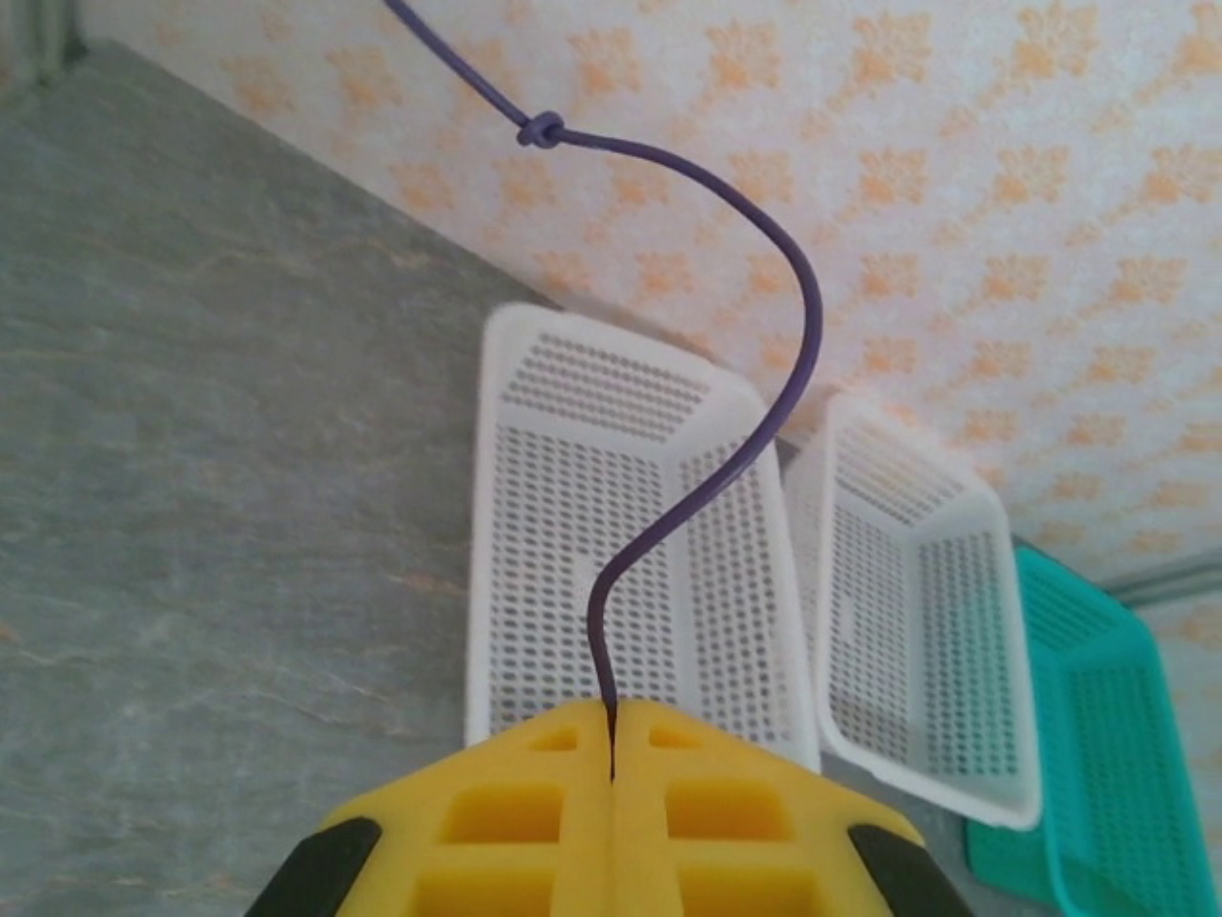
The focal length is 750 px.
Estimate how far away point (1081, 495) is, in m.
0.80
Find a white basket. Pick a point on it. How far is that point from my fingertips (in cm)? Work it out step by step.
Where the fingertips would meet: at (611, 738), depth ≈ 9.4 cm
White basket: at (902, 535), depth ≈ 83.9 cm
Forward = object depth - fingertip depth = 83.9 - 9.4 = 74.5 cm
Right of the fingertips ≈ 33.5 cm
Down from the fingertips ≈ 5.0 cm
Straight-line distance = √(forward² + right² + down²) = √(74.5² + 33.5² + 5.0²) = 81.8 cm
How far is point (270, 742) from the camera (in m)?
0.45
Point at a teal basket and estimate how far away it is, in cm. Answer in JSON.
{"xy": [1117, 849], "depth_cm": 78.5}
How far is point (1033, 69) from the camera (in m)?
0.47
